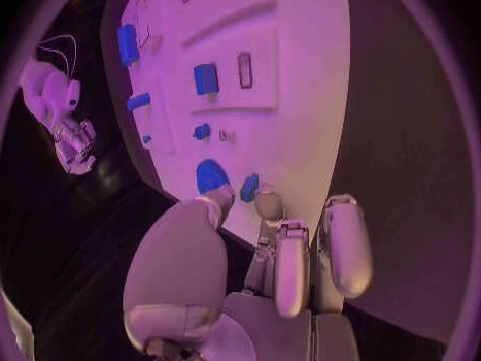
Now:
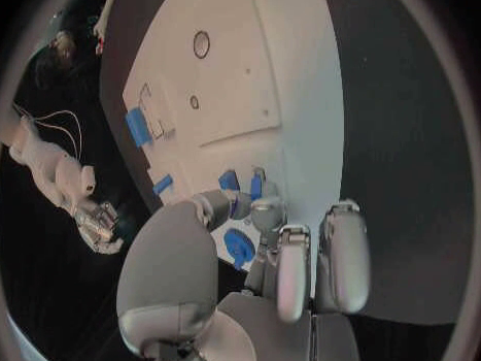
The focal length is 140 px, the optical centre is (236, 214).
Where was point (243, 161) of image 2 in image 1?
[227, 54]
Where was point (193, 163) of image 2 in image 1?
[173, 73]
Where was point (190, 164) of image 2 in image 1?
[170, 75]
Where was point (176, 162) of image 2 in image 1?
[157, 76]
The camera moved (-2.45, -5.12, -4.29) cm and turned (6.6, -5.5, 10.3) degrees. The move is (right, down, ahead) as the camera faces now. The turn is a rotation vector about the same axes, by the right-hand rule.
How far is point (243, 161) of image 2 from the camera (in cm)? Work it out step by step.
Same point in image 1: (227, 54)
Lens distortion: too large to triangulate
Estimated depth ≈ 14.6 cm
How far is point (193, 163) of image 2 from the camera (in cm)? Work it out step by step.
Same point in image 1: (173, 73)
Lens distortion: too large to triangulate
Estimated depth ≈ 19.7 cm
